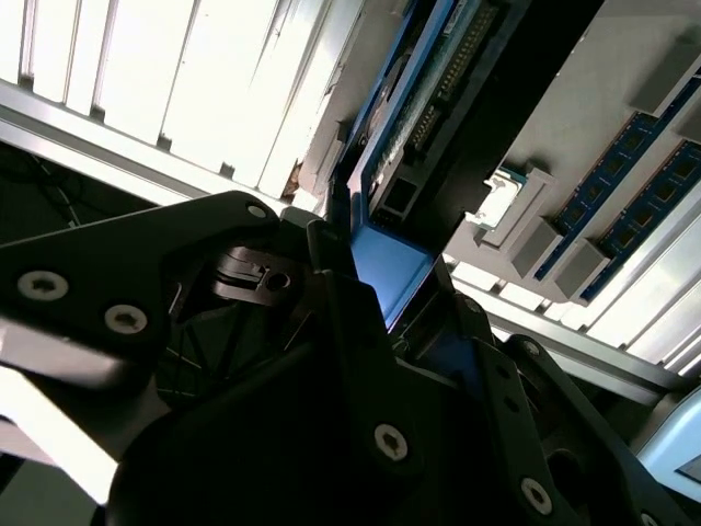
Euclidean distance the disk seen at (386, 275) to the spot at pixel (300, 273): 2.5 cm
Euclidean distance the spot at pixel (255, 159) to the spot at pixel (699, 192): 27.8 cm
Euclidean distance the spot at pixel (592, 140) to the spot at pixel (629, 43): 5.1 cm
